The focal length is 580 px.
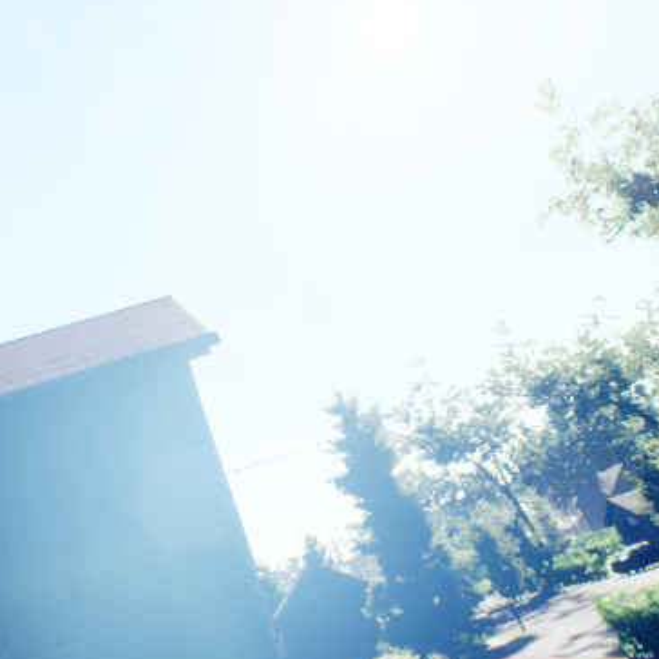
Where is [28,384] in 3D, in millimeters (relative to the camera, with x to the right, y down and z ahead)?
(-4609, 846, 8149)

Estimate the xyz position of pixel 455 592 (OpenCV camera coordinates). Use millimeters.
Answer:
(5836, 12756, 27880)

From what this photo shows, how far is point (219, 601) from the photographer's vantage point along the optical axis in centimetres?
717

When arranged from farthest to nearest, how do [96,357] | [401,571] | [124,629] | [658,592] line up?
[401,571], [658,592], [96,357], [124,629]

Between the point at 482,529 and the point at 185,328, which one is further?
the point at 482,529

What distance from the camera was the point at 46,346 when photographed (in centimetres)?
1170

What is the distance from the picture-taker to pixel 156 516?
7.59 m

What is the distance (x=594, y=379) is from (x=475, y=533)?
1219cm

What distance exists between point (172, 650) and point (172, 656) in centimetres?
6

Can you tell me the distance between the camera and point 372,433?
32.4 metres

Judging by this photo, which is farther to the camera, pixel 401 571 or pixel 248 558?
pixel 401 571

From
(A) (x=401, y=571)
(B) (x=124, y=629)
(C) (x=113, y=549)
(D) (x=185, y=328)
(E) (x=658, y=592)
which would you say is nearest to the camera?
(B) (x=124, y=629)

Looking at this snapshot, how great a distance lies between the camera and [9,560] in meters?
6.97

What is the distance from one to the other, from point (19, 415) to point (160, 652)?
4.02m

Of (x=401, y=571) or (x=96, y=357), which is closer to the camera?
(x=96, y=357)

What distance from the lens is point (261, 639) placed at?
23.1 ft

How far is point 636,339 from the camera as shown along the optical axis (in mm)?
35267

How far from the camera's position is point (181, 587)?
7.18 meters

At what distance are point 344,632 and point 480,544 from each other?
9.16 metres

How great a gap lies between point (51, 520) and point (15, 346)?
7.12 metres

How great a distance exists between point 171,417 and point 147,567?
7.23 feet

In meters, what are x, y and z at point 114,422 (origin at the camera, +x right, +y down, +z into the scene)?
(-3.24, 1.41, 8.17)

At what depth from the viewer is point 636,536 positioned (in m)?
55.6
